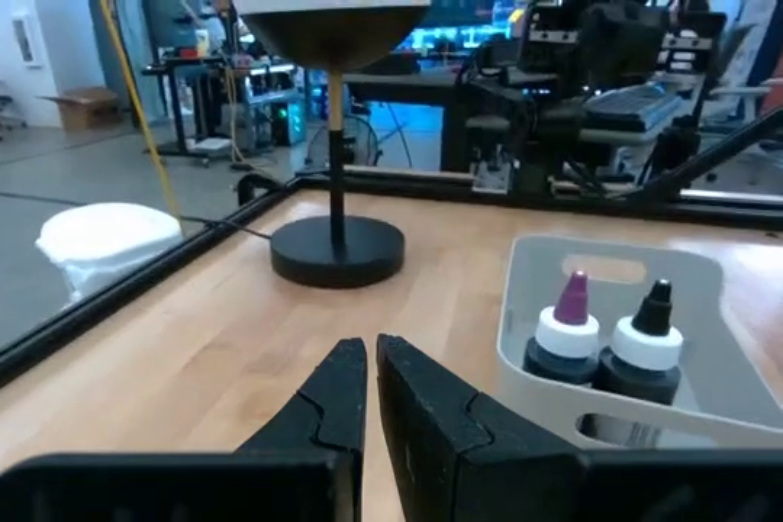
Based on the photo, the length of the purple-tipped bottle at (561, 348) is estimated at 5.6cm.
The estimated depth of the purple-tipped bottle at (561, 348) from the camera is 23.3cm.
